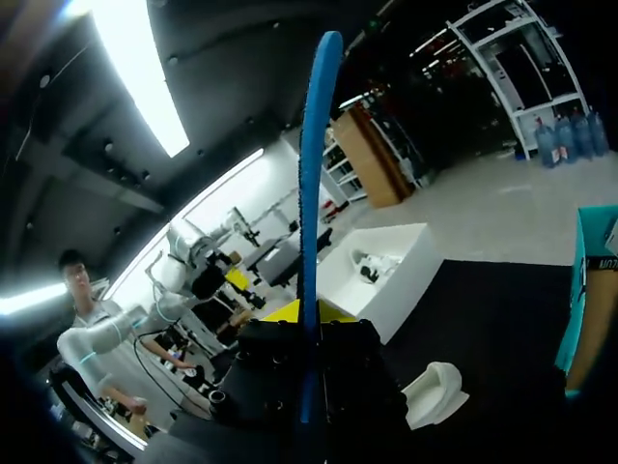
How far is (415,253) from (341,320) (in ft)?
1.424

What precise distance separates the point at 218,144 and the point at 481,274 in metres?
5.262

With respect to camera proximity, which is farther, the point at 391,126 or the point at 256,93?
the point at 256,93

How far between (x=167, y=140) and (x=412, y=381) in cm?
246.7

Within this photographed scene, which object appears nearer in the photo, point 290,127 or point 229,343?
point 229,343

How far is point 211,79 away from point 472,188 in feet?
13.090

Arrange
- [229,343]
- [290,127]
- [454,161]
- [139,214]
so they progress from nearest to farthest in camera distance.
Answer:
[229,343], [454,161], [139,214], [290,127]

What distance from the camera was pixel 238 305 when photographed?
4.067 m

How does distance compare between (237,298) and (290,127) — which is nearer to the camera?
(237,298)

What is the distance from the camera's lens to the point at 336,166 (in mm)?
4598

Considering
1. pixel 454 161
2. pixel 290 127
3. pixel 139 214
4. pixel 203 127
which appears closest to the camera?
pixel 454 161

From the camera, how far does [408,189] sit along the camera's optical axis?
313.5cm

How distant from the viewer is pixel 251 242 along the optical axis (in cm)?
164.9

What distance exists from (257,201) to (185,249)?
170.70 inches

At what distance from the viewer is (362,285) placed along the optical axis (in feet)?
2.320

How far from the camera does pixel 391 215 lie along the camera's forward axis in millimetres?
2993

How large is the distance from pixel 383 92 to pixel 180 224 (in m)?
3.699

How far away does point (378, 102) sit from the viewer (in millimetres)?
2770

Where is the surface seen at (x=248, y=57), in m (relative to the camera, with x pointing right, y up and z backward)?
(-1.005, 2.764, -2.347)

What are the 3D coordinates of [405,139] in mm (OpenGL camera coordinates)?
(1582, 1481, -2947)

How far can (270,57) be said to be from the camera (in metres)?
2.655

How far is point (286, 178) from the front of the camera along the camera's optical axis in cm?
485.3

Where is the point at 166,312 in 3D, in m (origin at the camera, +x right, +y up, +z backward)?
(-0.502, -0.295, -0.539)
